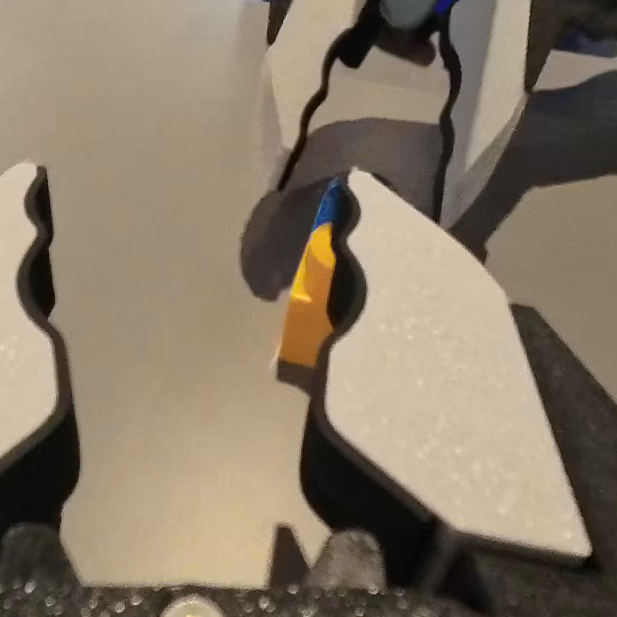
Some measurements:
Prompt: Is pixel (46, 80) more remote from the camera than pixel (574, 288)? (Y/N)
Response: Y

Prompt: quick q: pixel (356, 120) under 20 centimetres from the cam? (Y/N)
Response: N

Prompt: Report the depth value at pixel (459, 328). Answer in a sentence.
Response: It's roughly 9.3 centimetres from the lens.

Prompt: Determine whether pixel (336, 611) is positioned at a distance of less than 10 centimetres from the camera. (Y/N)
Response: Y

